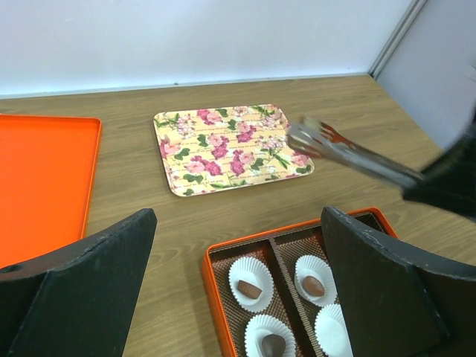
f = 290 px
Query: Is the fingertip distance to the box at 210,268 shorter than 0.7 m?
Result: Yep.
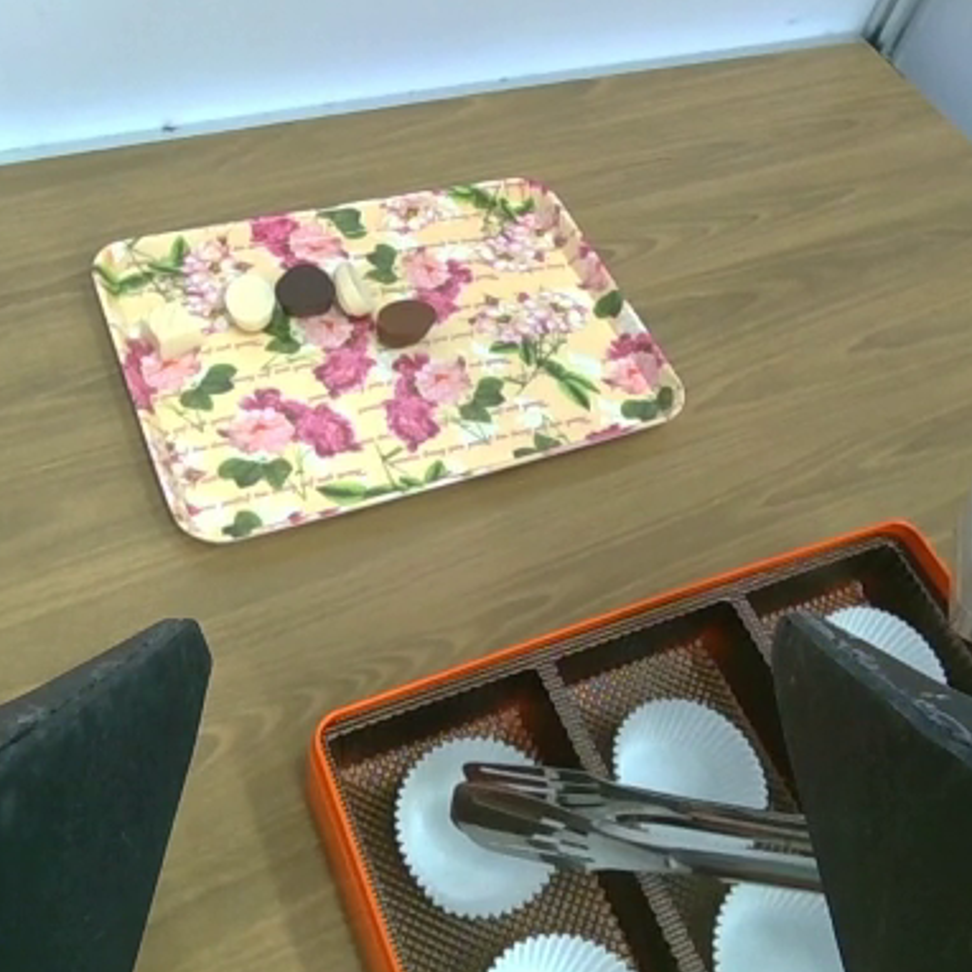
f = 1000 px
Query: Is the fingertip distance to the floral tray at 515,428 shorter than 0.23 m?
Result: Nope.
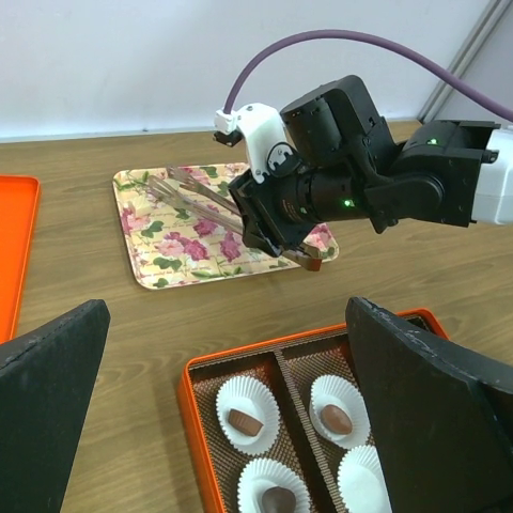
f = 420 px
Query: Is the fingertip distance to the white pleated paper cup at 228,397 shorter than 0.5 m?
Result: Yep.
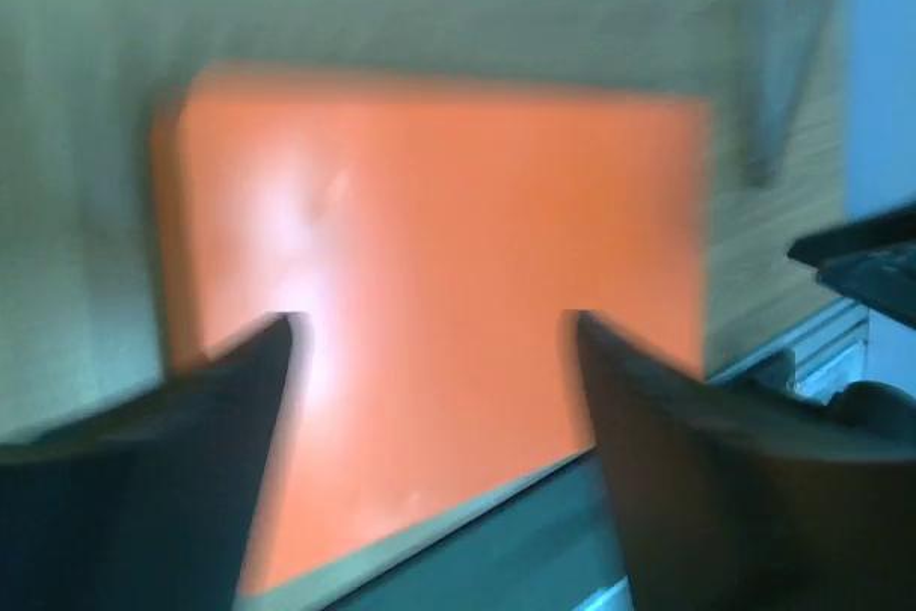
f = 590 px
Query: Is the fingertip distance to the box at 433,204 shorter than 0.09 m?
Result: Nope.
